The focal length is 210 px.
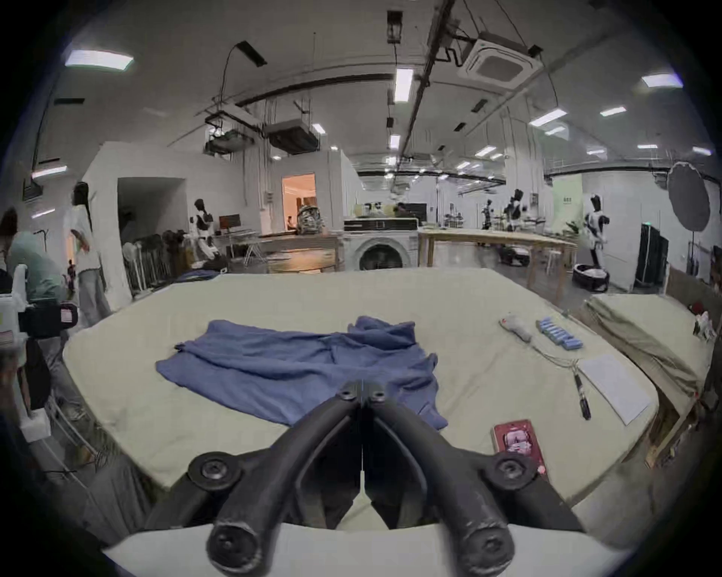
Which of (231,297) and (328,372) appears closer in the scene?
(328,372)

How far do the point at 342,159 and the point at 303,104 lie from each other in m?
2.859

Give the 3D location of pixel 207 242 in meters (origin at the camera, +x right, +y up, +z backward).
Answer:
(-2.917, 0.874, -3.340)

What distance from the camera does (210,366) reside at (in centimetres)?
40.3

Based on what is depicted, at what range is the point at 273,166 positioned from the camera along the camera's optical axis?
5.927m

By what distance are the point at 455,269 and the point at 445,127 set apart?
8.905 meters

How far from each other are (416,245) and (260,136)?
6.313 meters

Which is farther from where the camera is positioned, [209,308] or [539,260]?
[539,260]

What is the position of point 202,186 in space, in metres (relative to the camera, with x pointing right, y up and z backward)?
(-4.111, 2.648, -4.117)

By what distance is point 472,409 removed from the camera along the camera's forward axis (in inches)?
11.42

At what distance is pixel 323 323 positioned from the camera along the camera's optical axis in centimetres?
61.6

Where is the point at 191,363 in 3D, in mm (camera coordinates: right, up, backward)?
(-422, -185, -401)

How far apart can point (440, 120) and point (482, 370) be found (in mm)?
9727

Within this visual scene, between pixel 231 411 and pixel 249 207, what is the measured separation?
679.7 centimetres

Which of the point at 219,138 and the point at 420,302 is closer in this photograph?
the point at 420,302

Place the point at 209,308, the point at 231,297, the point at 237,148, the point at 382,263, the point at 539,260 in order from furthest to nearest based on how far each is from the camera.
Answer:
the point at 237,148 > the point at 539,260 > the point at 382,263 > the point at 231,297 > the point at 209,308

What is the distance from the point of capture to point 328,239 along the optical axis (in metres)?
1.742

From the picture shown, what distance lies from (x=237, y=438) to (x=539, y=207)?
24.569 feet

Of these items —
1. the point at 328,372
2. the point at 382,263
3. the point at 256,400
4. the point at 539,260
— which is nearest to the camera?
the point at 256,400

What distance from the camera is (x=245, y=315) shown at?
2.213ft

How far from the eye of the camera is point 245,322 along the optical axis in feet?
2.063

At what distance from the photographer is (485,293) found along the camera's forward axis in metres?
0.769

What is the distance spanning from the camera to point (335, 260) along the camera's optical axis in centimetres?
199.5
